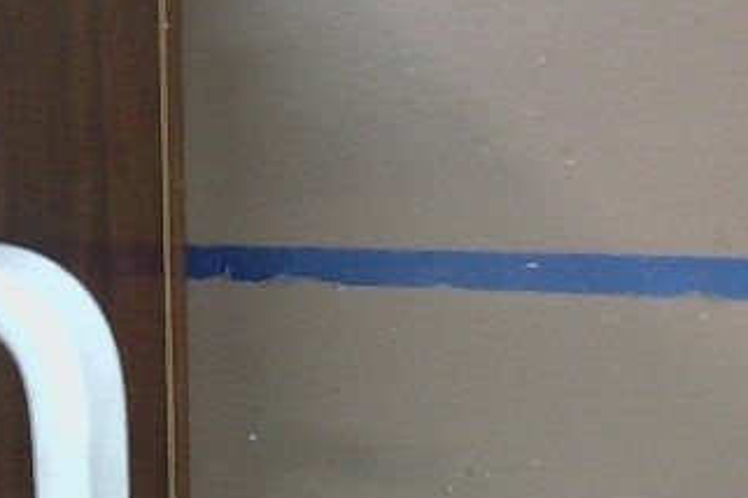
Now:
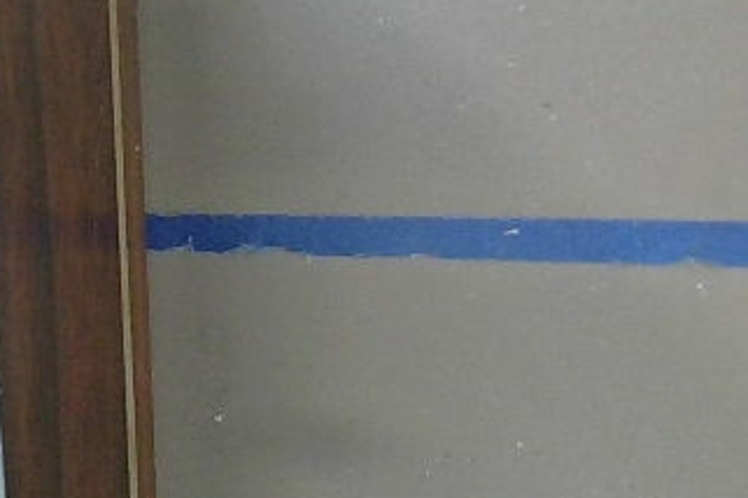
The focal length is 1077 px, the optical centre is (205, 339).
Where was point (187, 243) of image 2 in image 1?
[225, 272]
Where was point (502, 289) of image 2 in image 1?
[521, 318]
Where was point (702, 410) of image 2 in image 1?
[705, 431]
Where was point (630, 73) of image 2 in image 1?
[640, 122]
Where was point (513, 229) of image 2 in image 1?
[532, 263]
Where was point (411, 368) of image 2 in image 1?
[435, 391]
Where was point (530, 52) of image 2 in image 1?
[548, 101]
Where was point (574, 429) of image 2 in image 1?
[587, 448]
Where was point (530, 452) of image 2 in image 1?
[545, 469]
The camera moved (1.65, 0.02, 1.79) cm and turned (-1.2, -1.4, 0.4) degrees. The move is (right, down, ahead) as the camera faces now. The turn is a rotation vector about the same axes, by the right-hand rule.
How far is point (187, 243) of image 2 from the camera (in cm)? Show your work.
In image 1: (225, 272)
Lens distortion: small
Corrected for the turn = (225, 272) rotated by (1.2, 1.4, -0.4) degrees = (251, 249)
Disparity in x = 251 - 187 = 64 px
Pixels from centre = 251 - 205 = 46 px
Depth = (focal length * move right - pixels from centre * move ahead) / disparity = (1077 * 1.65 - 46 * 1.79) / 64 = (1777.05 - 82.34) / 64 = 1694.71 / 64 = 26.5 cm
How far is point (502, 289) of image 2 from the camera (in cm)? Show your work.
In image 1: (521, 318)
Lens distortion: small
Corrected for the turn = (521, 318) rotated by (1.2, 1.4, -0.4) degrees = (550, 293)
Disparity in x = 550 - 502 = 48 px
Pixels from centre = 550 - 205 = 345 px
Depth = (focal length * move right - pixels from centre * move ahead) / disparity = (1077 * 1.65 - 345 * 1.79) / 48 = (1777.05 - 617.55) / 48 = 1159.5 / 48 = 24.2 cm
